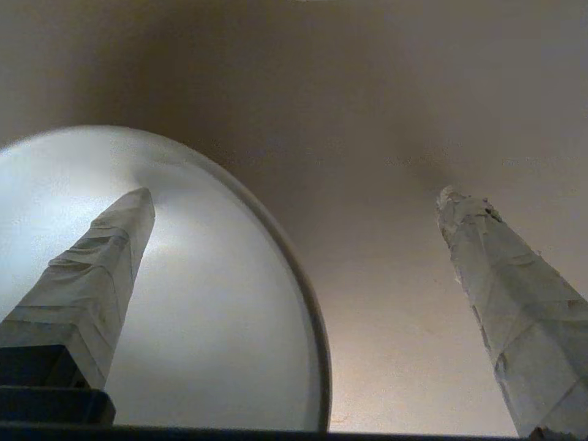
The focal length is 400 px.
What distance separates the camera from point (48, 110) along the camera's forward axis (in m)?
0.18

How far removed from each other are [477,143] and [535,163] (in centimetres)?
1.9

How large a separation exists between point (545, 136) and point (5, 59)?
238mm

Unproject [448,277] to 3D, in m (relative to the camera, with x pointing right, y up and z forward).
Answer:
(0.054, -0.020, 0.143)

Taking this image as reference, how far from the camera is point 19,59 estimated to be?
0.18 m

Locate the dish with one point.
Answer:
(218, 342)

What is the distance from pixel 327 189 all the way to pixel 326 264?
2.8 centimetres

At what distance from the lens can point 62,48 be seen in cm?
17.8

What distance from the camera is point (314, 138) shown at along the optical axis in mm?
153

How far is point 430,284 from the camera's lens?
144mm

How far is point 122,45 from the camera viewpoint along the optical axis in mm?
170

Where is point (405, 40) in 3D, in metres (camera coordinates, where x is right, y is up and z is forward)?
(0.041, 0.066, 0.148)

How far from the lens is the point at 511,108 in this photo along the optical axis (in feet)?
0.46

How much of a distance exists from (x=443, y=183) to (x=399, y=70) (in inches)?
1.76

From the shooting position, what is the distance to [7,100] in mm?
183
